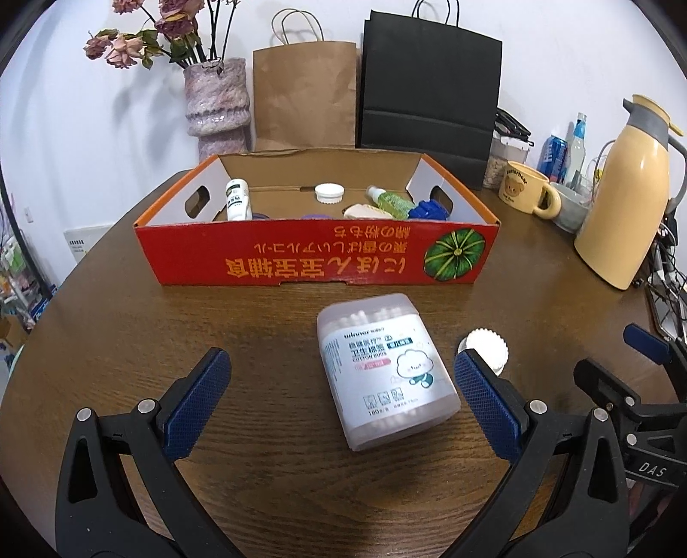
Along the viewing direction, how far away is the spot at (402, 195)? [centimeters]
39.9 centimeters.

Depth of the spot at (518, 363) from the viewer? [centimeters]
17.0 centimeters.

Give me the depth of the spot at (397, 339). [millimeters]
141 millimeters.

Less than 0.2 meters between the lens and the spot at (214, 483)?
Yes.

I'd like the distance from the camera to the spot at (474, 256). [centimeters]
21.8 centimeters.

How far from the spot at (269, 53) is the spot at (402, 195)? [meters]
0.379 meters.

